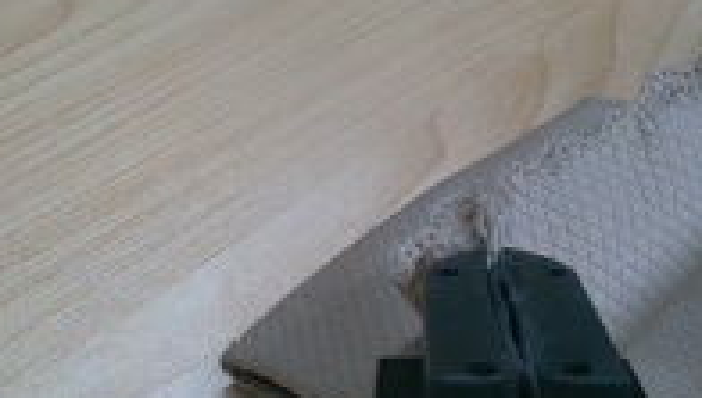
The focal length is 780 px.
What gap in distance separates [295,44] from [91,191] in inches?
3.01

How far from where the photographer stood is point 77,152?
197 millimetres

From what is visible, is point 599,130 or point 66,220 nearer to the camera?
point 599,130

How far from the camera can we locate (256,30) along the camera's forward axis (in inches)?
9.32

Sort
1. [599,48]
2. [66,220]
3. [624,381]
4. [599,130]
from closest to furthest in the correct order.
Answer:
[624,381] < [599,130] < [66,220] < [599,48]

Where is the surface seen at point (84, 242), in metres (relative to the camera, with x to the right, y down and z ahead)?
(-0.060, 0.010, 0.180)

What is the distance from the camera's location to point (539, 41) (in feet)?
0.829

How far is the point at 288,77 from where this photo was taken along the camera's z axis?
0.740 ft

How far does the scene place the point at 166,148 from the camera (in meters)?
0.202

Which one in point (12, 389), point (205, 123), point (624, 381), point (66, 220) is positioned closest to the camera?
point (624, 381)

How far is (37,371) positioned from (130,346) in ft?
0.060

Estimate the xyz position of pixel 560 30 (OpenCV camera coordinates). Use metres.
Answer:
(0.070, -0.055, 0.258)

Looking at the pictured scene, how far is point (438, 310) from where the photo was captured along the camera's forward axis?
9.0 centimetres

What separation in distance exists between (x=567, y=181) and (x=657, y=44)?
0.538 feet

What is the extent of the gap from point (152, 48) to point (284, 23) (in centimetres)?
4.0

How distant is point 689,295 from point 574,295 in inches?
4.61

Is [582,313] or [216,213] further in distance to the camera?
[216,213]

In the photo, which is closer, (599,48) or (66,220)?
(66,220)

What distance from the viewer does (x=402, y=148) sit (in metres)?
0.213

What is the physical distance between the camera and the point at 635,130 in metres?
0.127

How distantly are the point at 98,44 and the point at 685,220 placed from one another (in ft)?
0.543

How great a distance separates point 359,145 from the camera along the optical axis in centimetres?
21.1

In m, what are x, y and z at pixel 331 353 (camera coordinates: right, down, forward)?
(-0.003, 0.026, 0.129)
